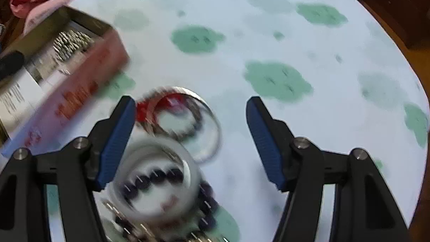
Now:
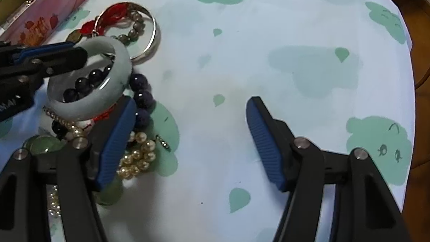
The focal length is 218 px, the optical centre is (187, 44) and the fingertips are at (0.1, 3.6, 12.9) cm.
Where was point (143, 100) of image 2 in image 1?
[211, 209]
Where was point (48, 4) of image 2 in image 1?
[87, 71]
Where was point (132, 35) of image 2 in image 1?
[192, 133]
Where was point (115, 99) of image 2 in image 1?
[185, 212]
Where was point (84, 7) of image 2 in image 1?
[126, 72]
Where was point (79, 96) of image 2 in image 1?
[139, 192]
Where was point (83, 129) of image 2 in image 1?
[150, 230]
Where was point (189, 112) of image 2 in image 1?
[250, 217]
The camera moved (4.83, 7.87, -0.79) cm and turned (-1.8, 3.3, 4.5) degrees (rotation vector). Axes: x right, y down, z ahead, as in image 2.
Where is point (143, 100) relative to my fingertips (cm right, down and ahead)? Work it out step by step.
In image 1: (211, 209)
Lens distortion: too large to triangulate
Depth ≈ 13.8 cm
Right of the camera ≈ -2.9 cm
Down from the camera ≈ 3.7 cm
Offset = (right, down, depth) − fingertips = (-2.9, 3.7, 13.8) − (0.1, 3.6, 12.9) = (-3.0, 0.1, 0.9) cm
Would the fingertips close on that exact spot? maybe
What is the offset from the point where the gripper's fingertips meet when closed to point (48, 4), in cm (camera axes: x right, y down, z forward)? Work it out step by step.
In image 1: (87, 71)
Lens distortion: too large to triangulate
Depth ≈ 21.7 cm
Right of the camera ≈ -16.5 cm
Down from the camera ≈ -4.8 cm
Offset = (right, down, depth) − fingertips = (-16.5, -4.8, 21.7) − (0.1, 3.6, 12.9) = (-16.6, -8.4, 8.8) cm
Would the fingertips close on that exact spot? no
